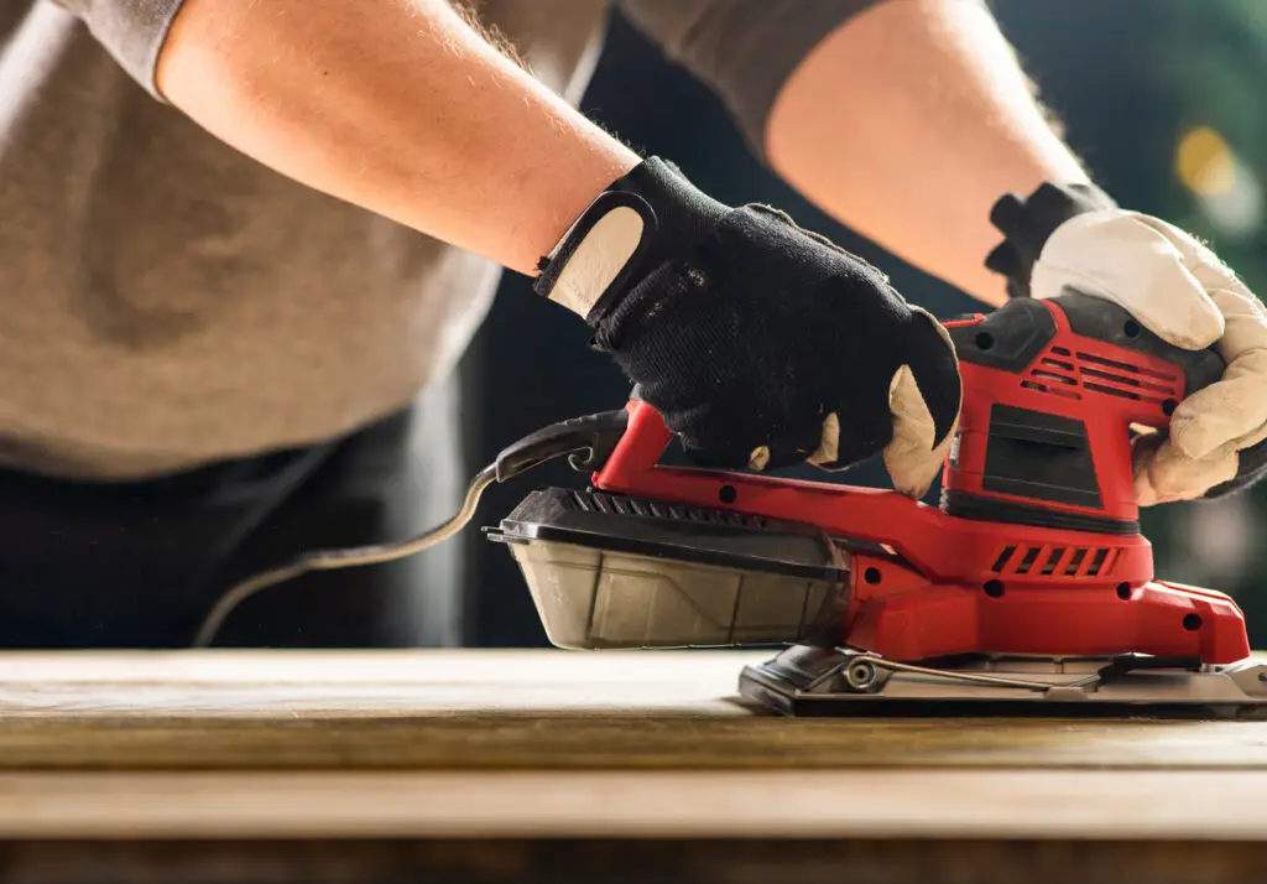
Not the length, the width: how wide is the black glove at pixel (x=755, y=333)? [cm]

9.5 centimetres.

Longest side of the air vent grille at pixel (x=1098, y=378) — how long? [cm]

6.2 centimetres.

